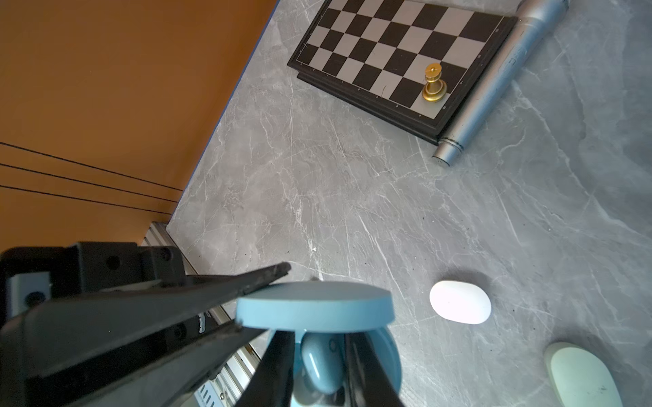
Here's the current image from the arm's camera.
Operator: Determine how far the end effector tips are from the blue earbud at pixel (323,363).
Robot: 1.7 cm
Operator: fingertips to the blue charging case at pixel (318,306) under 2 cm?
Robot: no
Operator: up or down in the cam view to aim at the silver microphone at pixel (494,80)
Robot: up
Operator: How far must the arm move sideways so the gripper is aligned with the silver microphone at pixel (494,80)?
Robot: right by 21.9 cm
Operator: Quick check: fingertips to the silver microphone at pixel (494,80), along the approach axis, how far?
Robot: 24.5 cm
